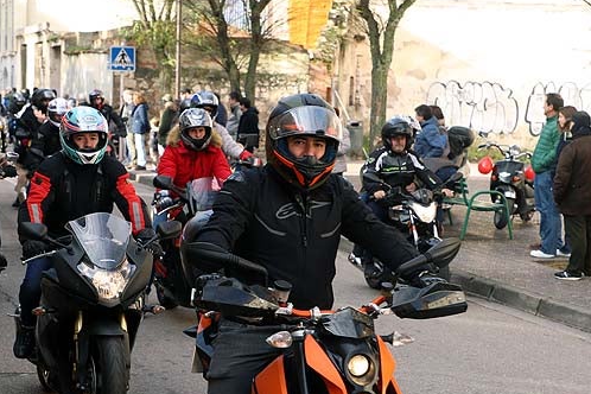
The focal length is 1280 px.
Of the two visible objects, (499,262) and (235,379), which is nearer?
(235,379)

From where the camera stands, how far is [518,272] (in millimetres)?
14076

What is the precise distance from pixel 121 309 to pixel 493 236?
11.9 metres

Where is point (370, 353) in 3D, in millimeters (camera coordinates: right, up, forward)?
(227, -470, 3843)

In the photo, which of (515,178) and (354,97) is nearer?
(515,178)

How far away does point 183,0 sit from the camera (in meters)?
37.9

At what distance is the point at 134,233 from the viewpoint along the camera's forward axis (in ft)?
23.6

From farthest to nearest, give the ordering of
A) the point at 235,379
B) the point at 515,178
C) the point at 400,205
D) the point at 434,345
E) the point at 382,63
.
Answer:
1. the point at 382,63
2. the point at 515,178
3. the point at 400,205
4. the point at 434,345
5. the point at 235,379

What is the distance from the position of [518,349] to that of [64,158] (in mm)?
3938

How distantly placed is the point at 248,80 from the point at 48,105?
591 inches

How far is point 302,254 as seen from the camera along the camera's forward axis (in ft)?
14.9

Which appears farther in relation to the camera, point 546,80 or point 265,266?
point 546,80

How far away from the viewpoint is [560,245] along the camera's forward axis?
618 inches

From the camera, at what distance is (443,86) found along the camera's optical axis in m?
37.7

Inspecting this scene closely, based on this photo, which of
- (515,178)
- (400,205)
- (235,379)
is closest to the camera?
(235,379)

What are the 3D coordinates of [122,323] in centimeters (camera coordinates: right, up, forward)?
(-91, -66, 672)

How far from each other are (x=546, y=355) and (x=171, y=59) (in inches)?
1176

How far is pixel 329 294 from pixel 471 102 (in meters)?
33.7

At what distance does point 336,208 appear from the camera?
15.1 ft

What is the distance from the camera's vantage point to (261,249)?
4570mm

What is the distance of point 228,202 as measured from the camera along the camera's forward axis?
4.49 meters

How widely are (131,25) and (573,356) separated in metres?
36.5

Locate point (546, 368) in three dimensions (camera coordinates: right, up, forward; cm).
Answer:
(180, -123, 913)
